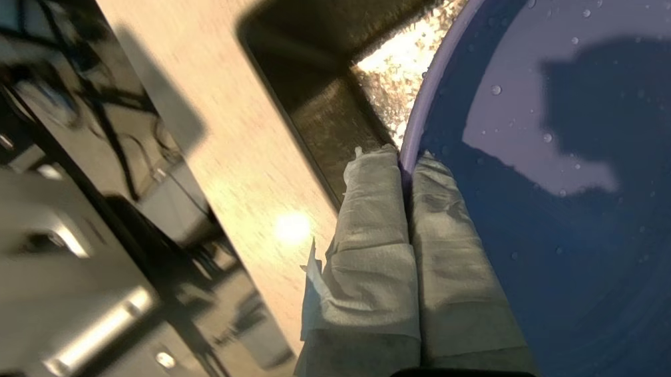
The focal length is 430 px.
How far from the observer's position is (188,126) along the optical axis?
1.194 ft

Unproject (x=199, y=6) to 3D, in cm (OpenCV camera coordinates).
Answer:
(-10.8, -14.5, 34.5)

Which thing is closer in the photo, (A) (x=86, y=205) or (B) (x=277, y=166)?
(B) (x=277, y=166)

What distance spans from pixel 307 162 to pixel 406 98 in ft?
0.764

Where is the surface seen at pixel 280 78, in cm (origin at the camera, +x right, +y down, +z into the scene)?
(-4.6, -9.2, 36.2)

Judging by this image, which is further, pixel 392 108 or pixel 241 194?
pixel 392 108

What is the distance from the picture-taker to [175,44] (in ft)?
1.171

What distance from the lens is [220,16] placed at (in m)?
0.340

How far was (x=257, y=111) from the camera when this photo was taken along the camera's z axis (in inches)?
13.47

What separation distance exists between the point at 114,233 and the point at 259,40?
1.032ft

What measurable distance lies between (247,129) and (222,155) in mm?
32

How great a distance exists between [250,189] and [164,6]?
16.5cm

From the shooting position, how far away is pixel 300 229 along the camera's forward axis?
350mm

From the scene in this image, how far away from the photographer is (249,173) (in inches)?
13.96

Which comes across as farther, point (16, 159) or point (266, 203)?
point (16, 159)

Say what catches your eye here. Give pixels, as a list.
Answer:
- plate (596, 213)

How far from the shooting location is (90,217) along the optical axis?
1.636ft

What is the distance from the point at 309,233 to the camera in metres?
0.348
